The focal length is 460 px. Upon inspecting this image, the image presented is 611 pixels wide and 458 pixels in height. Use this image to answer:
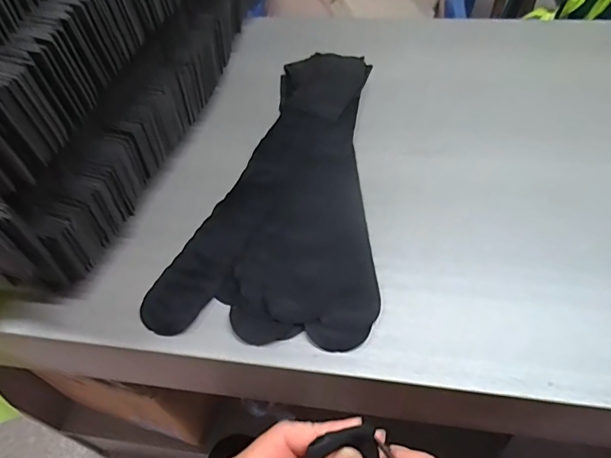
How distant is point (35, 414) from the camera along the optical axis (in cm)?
90.8

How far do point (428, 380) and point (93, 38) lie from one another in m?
0.414

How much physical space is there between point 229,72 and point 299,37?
147 mm

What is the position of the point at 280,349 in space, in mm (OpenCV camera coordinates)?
(-24, 114, 437)

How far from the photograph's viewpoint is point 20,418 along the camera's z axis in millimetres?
1055

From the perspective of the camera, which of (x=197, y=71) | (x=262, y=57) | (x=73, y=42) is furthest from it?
(x=262, y=57)

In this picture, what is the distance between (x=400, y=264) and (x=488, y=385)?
0.139 meters

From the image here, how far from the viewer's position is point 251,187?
0.550 meters

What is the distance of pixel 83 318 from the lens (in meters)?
0.463

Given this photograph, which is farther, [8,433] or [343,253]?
[8,433]

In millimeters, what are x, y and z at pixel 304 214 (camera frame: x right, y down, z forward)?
(-2, -17, 522)

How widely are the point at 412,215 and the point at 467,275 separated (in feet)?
0.296

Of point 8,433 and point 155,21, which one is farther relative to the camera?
point 8,433

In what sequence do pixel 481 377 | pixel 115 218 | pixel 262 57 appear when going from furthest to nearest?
pixel 262 57 > pixel 115 218 > pixel 481 377

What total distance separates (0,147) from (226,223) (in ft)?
0.807

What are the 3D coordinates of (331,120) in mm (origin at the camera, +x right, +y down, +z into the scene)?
(33, -142, 608)

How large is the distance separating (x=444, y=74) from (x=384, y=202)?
281mm

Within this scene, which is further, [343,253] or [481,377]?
[343,253]

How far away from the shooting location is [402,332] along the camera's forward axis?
0.447 m

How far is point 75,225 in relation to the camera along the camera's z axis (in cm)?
41.9

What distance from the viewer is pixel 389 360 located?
432 mm

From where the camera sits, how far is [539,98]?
2.190ft

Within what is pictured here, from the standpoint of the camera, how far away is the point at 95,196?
42.7cm
